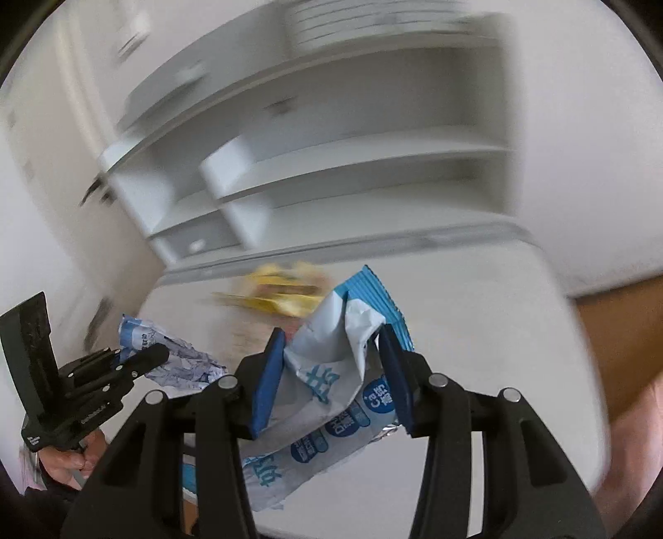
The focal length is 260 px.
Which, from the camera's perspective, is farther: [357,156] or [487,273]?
[357,156]

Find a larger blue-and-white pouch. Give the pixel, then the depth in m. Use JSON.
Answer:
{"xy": [331, 385], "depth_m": 0.100}

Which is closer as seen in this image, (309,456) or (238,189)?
(309,456)

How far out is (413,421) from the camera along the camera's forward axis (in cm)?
6.4

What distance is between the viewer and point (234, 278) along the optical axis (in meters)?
0.433

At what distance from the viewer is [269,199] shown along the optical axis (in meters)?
0.559

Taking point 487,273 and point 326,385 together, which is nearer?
point 326,385

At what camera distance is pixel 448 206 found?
0.413m

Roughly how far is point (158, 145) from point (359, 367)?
26.20 inches

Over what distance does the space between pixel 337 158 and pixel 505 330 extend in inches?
13.17

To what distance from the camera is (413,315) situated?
0.939 feet

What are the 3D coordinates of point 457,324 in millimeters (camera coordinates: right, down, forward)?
(140, 59, 261)

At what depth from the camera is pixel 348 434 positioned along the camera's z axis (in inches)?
4.04

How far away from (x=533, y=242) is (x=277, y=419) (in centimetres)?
40.5

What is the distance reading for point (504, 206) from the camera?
0.359 metres

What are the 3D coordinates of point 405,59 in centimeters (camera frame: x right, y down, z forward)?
(12.5, -37.2, 31.3)

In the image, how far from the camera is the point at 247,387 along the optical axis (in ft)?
0.255

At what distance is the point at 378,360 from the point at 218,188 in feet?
1.309
